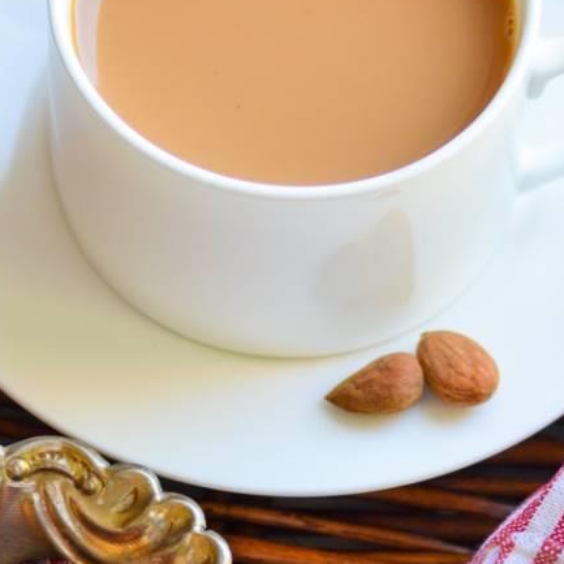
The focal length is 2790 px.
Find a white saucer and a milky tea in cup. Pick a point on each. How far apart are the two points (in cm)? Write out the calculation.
White saucer: at (203, 388), depth ≈ 52.6 cm
Milky tea in cup: at (293, 9), depth ≈ 54.3 cm
Difference in the image plane ≈ 7.3 cm
Depth difference = 54.3 − 52.6 = 1.7 cm
Straight-line distance = √(difference in the image plane² + depth difference²) = √(7.3² + 1.7²) = 7.5 cm
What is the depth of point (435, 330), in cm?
53.6
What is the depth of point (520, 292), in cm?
54.6
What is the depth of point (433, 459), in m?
0.520
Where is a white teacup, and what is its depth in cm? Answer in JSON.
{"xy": [313, 228], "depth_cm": 50.2}
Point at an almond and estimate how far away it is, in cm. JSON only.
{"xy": [380, 386], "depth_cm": 52.1}
